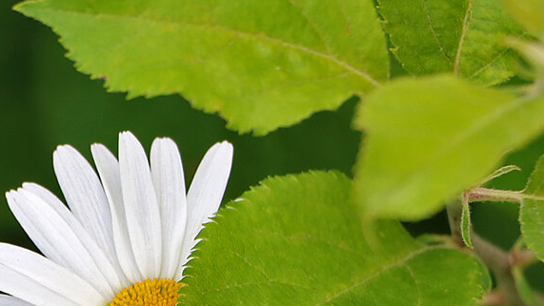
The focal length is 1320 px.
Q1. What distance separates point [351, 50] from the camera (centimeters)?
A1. That's 16.0 cm.

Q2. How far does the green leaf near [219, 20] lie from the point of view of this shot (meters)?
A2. Its depth is about 0.157 m.

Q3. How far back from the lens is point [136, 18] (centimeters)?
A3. 15.6 cm or so.

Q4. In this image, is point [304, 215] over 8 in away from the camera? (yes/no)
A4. no

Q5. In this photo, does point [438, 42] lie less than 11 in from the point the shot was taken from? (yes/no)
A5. yes

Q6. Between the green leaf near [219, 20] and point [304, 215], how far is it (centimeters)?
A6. Looks like 2.5 cm.

